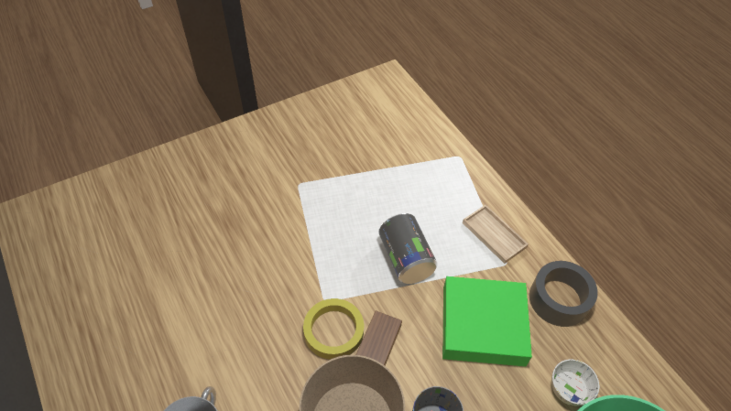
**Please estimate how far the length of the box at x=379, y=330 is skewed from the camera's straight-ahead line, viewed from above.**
20°

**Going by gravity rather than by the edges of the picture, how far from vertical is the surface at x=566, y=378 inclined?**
90°

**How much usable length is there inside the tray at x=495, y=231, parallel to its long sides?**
109 mm

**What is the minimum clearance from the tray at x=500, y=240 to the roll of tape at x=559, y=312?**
59 mm

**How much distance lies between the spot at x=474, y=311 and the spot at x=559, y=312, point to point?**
143 mm

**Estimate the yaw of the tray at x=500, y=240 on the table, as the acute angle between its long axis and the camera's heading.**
39°

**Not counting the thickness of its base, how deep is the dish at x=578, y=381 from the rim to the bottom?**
29 mm

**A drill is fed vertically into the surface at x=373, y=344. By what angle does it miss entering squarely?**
0°

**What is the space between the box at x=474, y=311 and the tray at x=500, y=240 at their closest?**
60 mm

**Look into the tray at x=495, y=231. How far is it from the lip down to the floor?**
9 mm

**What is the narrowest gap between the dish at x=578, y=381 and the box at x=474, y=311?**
39 mm

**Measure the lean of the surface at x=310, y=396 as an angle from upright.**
9°

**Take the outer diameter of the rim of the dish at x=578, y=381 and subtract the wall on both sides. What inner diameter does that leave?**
70 mm

